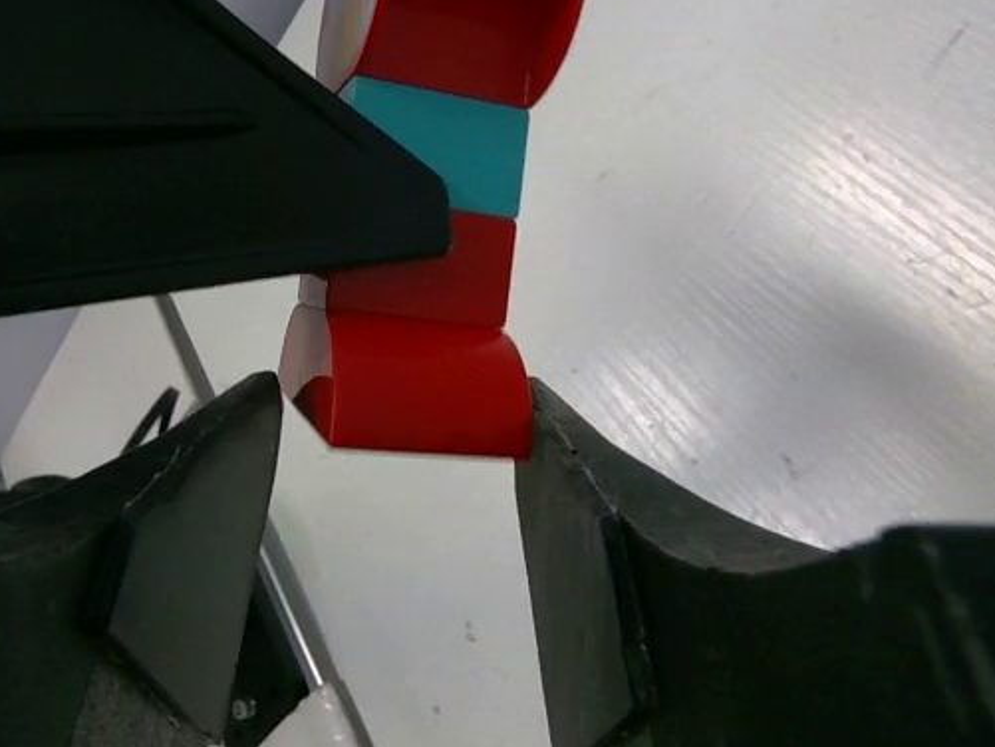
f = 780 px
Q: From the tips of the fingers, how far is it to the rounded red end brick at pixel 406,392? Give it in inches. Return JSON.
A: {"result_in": 1.2}
